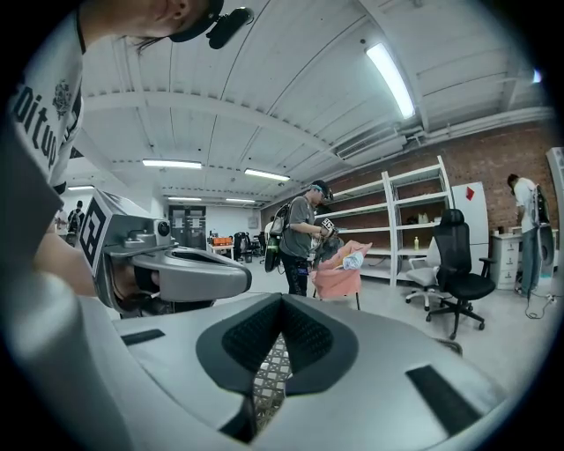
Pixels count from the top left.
How far away from the viewer does the surface at (392, 307) sit, in meters? Leave out the unit.
1.10
How far away from the viewer does the surface at (175, 190) sit, in meters? Leave out the unit.
3.59
How far away from the viewer does the surface at (379, 144) sit, in meters? Leave out the unit.
1.75
How far away from the viewer does the surface at (211, 165) sit, in meters? Leave out the unit.
2.65
How far away from the viewer does the surface at (185, 159) sit, in meters? Leave out the unit.
2.25
